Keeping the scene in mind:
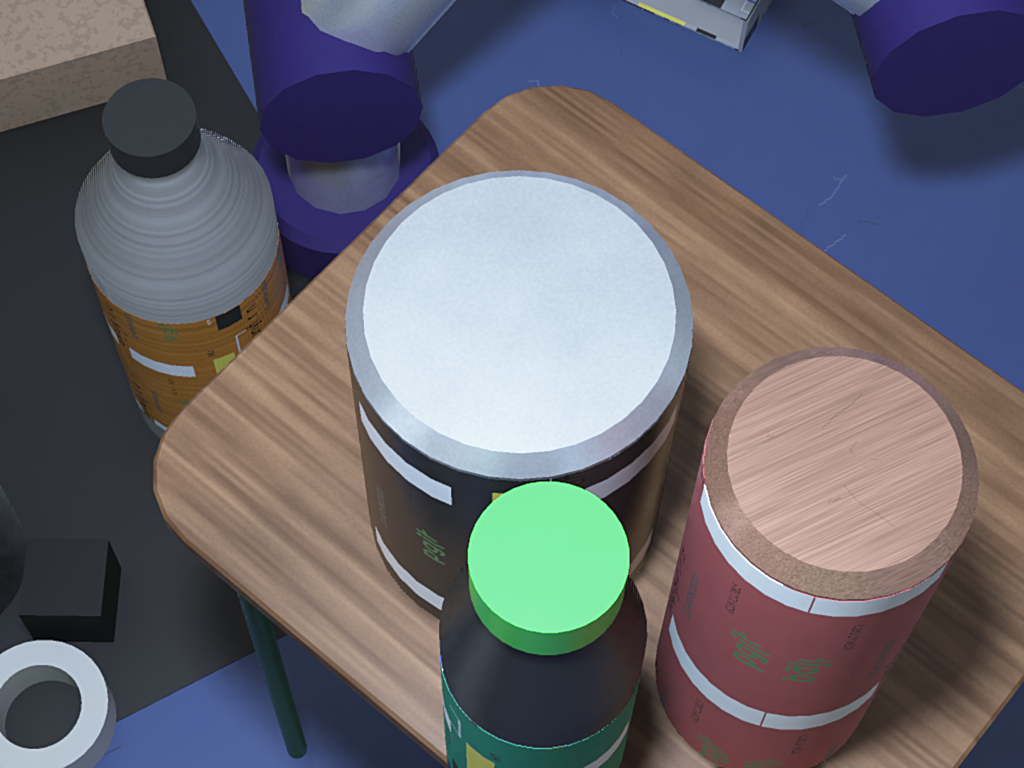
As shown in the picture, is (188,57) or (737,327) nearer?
(737,327)

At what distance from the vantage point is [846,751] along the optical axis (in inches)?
19.75

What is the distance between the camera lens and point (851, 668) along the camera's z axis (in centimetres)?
42.1

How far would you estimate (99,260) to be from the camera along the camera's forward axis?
0.693 meters

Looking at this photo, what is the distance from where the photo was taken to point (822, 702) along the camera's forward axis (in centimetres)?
44.1

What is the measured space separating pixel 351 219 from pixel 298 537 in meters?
0.314

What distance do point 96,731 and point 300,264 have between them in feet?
0.684

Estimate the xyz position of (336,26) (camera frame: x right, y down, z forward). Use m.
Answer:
(-0.062, -0.126, 0.720)

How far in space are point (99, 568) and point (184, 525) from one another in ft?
0.805

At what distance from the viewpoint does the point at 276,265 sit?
2.382 ft

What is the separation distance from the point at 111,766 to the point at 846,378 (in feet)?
1.454

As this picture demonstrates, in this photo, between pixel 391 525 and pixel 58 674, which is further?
pixel 58 674

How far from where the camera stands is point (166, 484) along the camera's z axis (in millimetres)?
531

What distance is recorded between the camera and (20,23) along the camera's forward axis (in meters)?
0.857

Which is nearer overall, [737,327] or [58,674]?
[737,327]

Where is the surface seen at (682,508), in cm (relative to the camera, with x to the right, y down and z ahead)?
(4.4, 3.2, 52.9)

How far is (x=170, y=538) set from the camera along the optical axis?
79.7cm
